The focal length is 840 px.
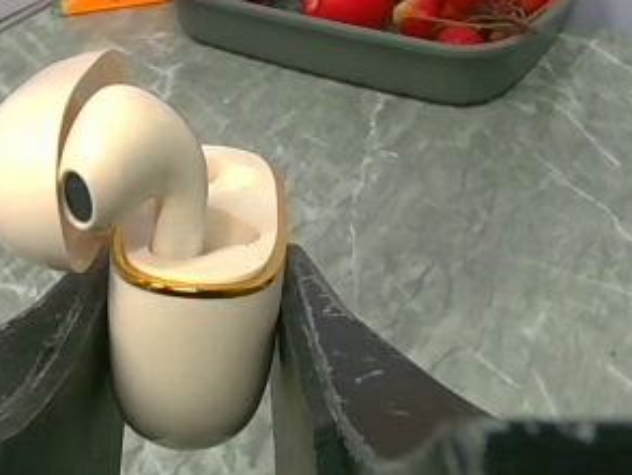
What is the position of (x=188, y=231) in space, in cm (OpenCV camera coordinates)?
(-1.6, -0.1, 10.2)

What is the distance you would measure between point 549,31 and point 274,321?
0.62 meters

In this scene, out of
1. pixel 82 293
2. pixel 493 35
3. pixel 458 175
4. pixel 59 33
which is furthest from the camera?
pixel 59 33

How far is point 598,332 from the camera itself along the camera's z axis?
49.4 cm

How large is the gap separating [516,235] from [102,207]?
487mm

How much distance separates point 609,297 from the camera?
51.3cm

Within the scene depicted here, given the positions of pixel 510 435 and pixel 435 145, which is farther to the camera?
pixel 435 145

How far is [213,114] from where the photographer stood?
2.208 ft

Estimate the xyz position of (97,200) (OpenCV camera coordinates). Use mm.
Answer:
(-24, -4, 91)

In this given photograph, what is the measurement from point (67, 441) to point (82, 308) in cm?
2.2

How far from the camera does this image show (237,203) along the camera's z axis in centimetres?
11.8

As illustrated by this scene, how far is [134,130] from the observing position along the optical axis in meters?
0.09

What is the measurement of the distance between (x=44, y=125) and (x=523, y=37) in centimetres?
58.2

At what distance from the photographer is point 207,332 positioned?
0.332 ft

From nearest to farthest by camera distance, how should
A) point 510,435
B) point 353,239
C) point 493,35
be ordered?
point 510,435 < point 353,239 < point 493,35

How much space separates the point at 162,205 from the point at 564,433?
71 millimetres

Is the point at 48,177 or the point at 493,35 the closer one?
the point at 48,177

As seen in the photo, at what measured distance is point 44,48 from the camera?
0.77 meters

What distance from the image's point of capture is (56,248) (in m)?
0.10

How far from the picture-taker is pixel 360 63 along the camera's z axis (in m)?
0.67

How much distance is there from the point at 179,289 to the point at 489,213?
0.49 metres

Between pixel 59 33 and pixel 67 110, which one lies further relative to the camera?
pixel 59 33

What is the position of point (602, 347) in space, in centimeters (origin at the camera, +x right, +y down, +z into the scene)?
(15.7, 5.9, 48.6)
